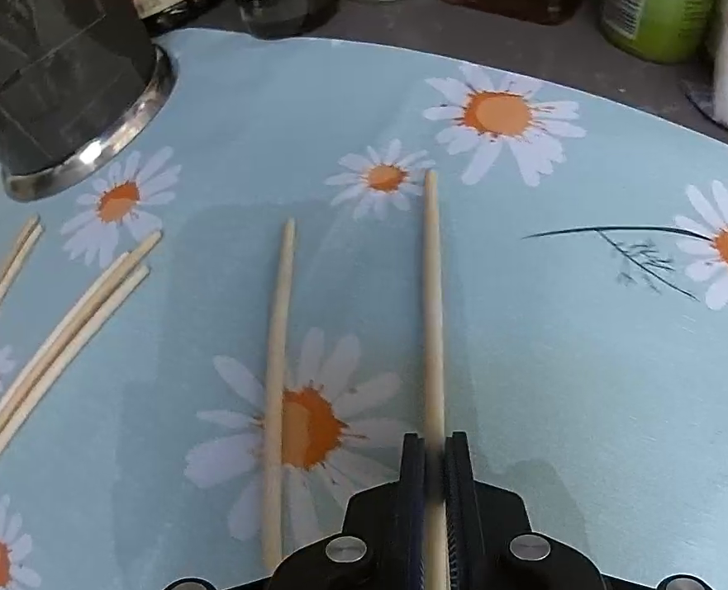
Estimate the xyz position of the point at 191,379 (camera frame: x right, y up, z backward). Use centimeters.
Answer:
(-5.4, -2.5, -15.1)

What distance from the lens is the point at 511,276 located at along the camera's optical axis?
150 mm

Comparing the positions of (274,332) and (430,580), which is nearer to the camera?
(430,580)

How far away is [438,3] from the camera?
0.236 metres

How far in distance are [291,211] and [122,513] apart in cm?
11.5

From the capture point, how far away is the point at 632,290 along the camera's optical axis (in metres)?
0.140

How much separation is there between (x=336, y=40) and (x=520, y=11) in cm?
9.1

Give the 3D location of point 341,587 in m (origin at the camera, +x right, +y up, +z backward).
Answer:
(-0.004, -0.045, -0.069)

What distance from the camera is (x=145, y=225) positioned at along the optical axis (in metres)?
0.187

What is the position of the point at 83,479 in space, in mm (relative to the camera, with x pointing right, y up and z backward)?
(-93, -57, -140)

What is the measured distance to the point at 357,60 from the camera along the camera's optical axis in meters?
0.215

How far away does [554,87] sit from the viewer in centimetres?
18.7

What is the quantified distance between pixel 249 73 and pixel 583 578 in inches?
9.42

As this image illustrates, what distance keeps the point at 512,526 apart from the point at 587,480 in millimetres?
48

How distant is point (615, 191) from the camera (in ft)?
0.521

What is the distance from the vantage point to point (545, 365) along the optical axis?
0.441 ft

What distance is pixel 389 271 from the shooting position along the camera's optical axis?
0.158 m

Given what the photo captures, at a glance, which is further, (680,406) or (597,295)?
(597,295)

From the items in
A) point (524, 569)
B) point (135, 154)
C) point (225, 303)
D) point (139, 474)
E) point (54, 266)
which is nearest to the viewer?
point (524, 569)

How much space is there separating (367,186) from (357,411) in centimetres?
8.0

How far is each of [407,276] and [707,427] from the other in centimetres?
10.1

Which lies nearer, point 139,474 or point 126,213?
point 139,474

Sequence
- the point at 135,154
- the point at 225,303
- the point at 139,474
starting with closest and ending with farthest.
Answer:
1. the point at 139,474
2. the point at 225,303
3. the point at 135,154
